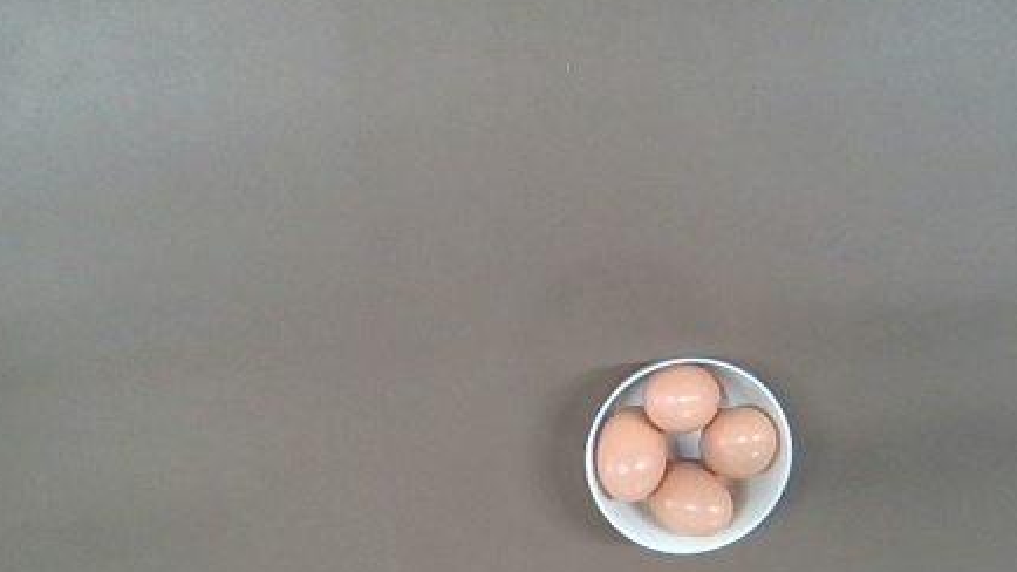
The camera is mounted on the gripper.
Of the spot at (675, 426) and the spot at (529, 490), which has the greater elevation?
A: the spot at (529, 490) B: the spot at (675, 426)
B
